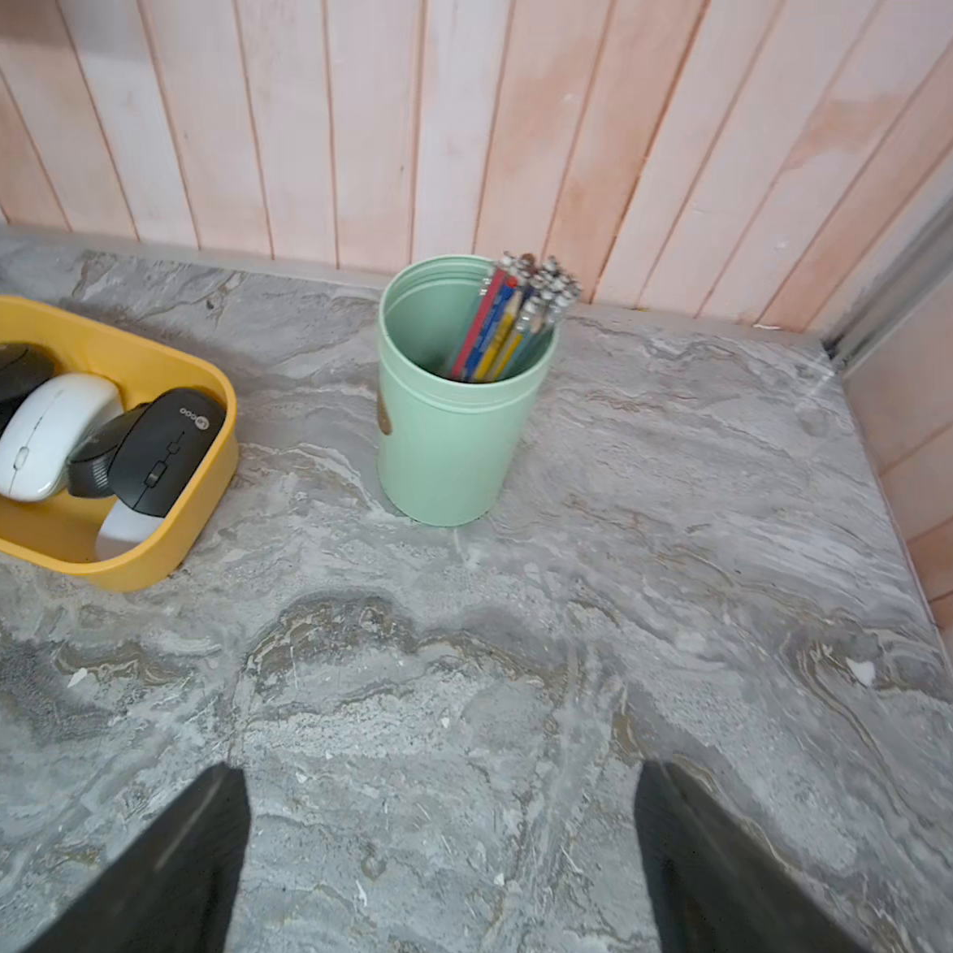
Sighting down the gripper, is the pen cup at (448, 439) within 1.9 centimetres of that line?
no
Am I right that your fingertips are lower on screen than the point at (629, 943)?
no
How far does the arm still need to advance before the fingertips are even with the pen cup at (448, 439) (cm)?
about 26 centimetres
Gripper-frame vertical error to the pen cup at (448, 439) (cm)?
5 centimetres down
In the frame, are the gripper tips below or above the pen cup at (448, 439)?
below
